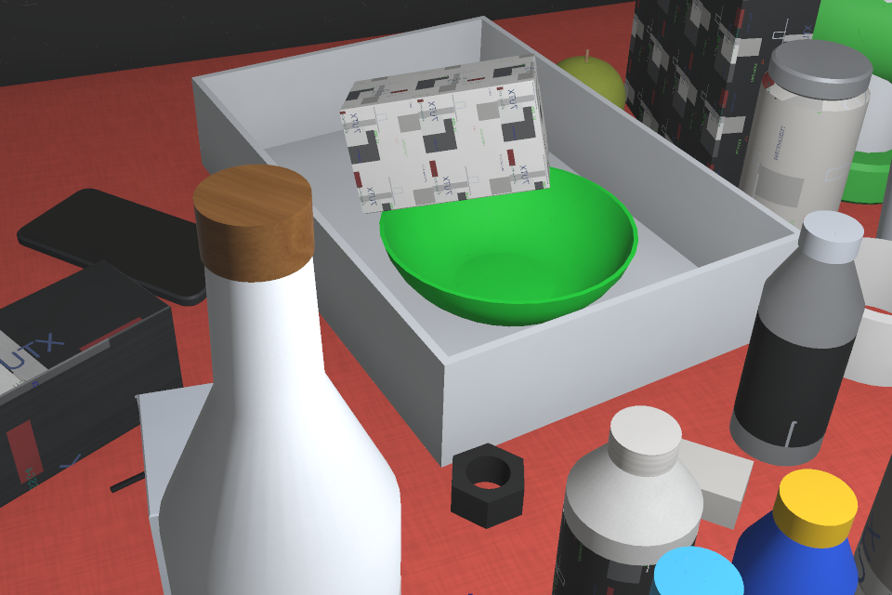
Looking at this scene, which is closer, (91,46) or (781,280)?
(781,280)

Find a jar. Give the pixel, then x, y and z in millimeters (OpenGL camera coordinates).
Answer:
(806, 127), at (232, 109, -715)

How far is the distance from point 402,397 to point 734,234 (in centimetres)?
25.6

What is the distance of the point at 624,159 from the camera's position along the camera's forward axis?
2.692 feet

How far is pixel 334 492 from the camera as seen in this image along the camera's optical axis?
0.32 m

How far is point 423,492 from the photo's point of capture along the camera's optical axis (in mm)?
608

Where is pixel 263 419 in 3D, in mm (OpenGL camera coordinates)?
(-51, -34, -309)

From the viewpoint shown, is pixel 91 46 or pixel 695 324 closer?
pixel 695 324

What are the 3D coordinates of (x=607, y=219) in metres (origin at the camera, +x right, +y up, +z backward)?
(0.111, 0.053, -0.762)

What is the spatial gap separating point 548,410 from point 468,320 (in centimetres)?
10.5

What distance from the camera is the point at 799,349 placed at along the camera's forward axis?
0.58m

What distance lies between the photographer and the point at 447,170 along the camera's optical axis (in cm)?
71.1

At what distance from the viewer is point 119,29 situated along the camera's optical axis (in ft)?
3.25

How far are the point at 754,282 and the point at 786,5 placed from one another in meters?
0.20

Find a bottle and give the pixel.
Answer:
(801, 344)

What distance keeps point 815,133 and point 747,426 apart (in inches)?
8.23

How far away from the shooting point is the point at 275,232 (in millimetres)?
274

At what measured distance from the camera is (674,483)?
0.47 m

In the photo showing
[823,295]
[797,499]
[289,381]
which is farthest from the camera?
[823,295]
